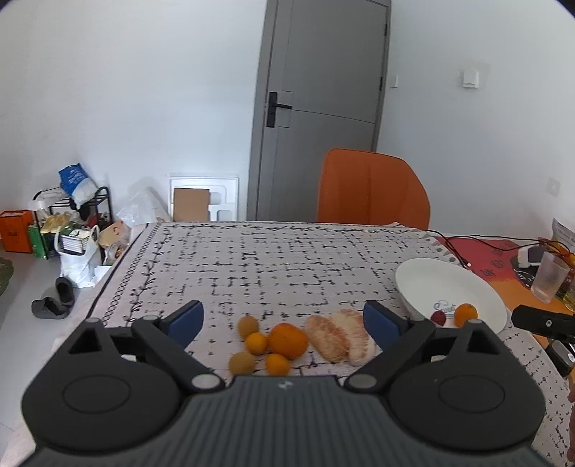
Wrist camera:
Estimate depth: the point at (145, 284). Give it in feet. Return JSON. -> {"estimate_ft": 1.2}
distance from camera to the point at (102, 130) (feet)? Return JSON. -> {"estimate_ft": 4.6}
Distance of the point at (163, 103) relative to the point at (211, 79) (feet)? Return JSON. -> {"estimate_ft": 1.1}
Does the point at (67, 248) sit beyond the 1.9 ft mark from the camera? Return JSON. -> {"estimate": true}
Which is closer: the point at (166, 175), the point at (235, 360)? Return JSON. -> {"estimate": "point at (235, 360)"}
What's the depth to the point at (211, 79) (feet)? Return JSON. -> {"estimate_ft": 4.6}
How far off is the point at (235, 360) from the point at (166, 175) (feet)? Return JSON. -> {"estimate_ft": 5.5}
